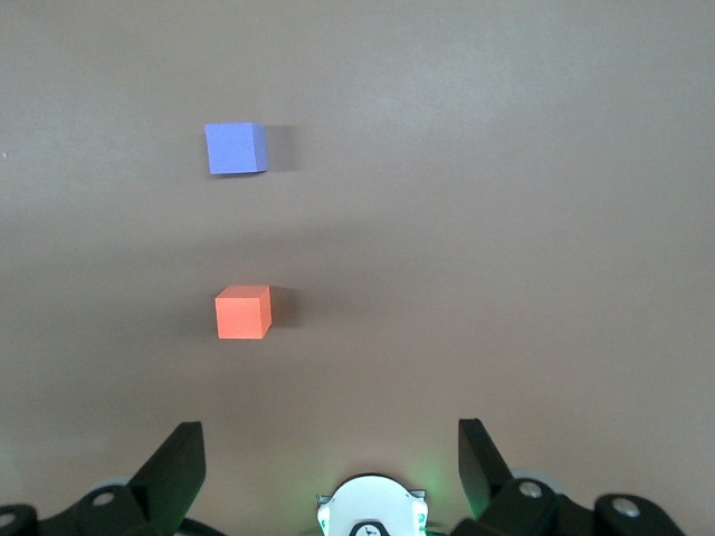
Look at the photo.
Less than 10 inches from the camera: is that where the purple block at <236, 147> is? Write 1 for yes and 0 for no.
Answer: 0
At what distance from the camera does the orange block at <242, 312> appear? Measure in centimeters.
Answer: ~59.3 centimeters.
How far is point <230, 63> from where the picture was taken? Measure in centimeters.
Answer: ~56.6 centimeters.
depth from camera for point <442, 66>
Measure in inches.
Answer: ~22.0 inches.
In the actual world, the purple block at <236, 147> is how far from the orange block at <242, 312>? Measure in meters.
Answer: ~0.217 meters.
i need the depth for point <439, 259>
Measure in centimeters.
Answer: ~62.8 centimeters.
